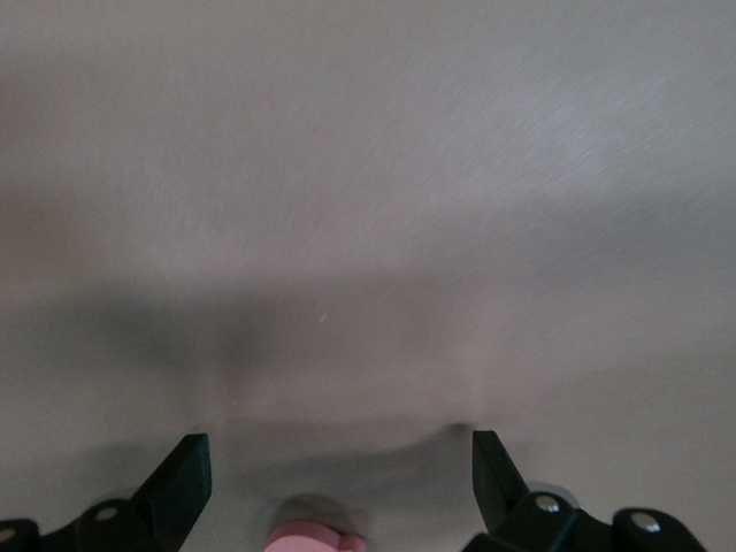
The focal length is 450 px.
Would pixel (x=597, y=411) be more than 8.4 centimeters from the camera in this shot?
Yes.
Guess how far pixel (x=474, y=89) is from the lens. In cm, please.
14.3
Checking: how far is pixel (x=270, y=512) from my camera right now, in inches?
6.4
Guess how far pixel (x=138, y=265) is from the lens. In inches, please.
6.1
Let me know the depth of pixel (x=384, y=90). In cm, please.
14.4
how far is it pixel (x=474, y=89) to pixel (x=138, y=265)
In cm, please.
12.8
